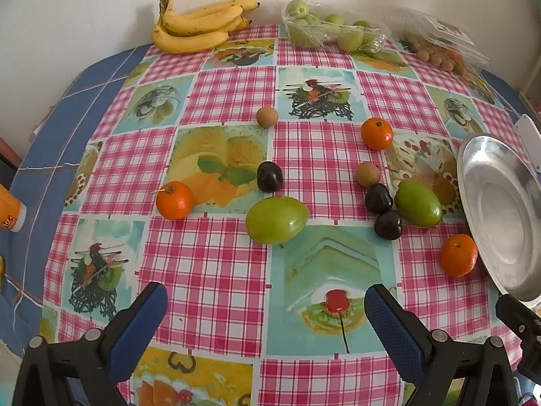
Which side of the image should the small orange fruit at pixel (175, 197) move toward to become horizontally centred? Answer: right
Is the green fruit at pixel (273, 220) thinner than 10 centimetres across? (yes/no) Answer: yes
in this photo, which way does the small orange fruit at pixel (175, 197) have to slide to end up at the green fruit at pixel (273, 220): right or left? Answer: right
